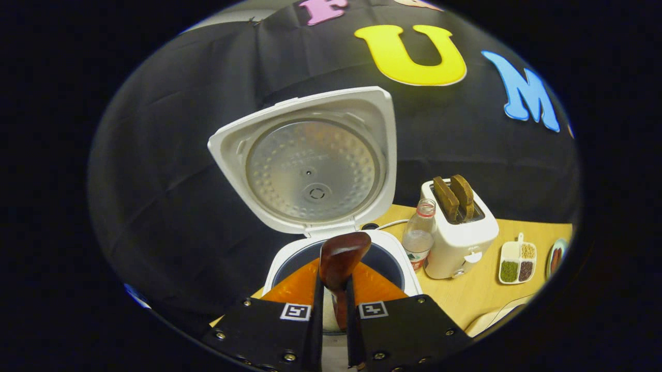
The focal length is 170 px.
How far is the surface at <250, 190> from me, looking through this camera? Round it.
9 inches

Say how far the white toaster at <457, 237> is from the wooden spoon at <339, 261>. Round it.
9 inches

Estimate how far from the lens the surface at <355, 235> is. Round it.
4 inches

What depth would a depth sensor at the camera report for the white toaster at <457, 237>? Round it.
8 inches

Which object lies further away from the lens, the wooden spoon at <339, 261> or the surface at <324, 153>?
The surface at <324, 153>

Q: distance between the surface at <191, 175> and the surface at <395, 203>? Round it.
39 inches

